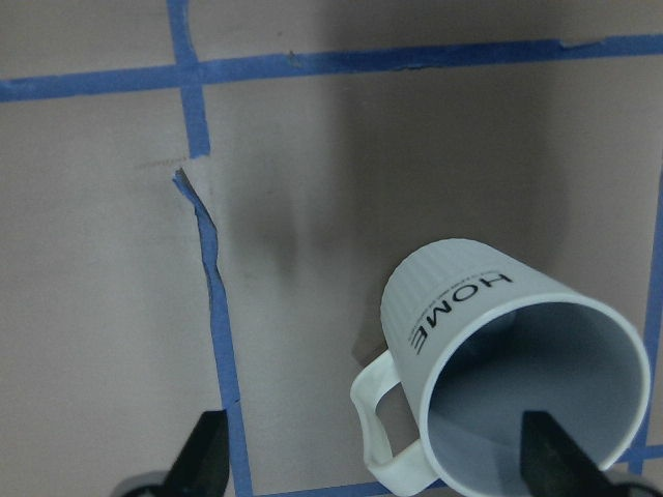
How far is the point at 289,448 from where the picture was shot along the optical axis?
273 mm

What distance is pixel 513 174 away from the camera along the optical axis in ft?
0.798

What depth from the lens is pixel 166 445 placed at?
10.44 inches

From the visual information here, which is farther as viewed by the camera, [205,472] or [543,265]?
[543,265]

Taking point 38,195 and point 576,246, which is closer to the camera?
point 38,195

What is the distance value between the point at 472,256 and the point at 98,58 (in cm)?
18.8

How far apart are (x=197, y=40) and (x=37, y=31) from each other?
0.223ft

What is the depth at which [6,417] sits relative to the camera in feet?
0.828

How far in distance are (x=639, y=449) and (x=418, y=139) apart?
0.239 meters

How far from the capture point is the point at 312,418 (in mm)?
269

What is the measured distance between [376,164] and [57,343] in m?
0.185

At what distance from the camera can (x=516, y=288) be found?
169mm

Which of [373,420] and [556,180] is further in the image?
[556,180]

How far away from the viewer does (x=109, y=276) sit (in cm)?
23.8

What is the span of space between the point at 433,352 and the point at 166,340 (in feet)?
0.484

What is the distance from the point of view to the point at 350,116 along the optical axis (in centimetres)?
22.9

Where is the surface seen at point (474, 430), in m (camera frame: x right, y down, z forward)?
(0.063, 0.080, 0.214)

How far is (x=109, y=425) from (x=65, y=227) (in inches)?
4.31

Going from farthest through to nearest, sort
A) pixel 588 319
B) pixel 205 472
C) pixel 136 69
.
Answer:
pixel 136 69 > pixel 588 319 > pixel 205 472

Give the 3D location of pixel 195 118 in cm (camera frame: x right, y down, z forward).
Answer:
(-6.4, -6.1, 22.3)

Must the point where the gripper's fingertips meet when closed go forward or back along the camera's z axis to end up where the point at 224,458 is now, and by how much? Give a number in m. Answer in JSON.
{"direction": "back", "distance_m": 0.019}

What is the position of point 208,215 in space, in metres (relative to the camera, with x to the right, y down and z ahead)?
(-0.061, -0.017, 0.235)

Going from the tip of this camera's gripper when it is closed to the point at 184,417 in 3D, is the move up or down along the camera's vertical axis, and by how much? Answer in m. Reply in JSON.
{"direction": "down", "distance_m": 0.034}

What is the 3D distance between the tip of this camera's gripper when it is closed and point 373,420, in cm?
6.4

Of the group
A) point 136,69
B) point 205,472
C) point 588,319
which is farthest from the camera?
point 136,69

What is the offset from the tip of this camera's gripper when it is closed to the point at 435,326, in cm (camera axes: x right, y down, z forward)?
(2.5, -2.9, 1.6)

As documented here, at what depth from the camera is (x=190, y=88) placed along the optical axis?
21.9 centimetres
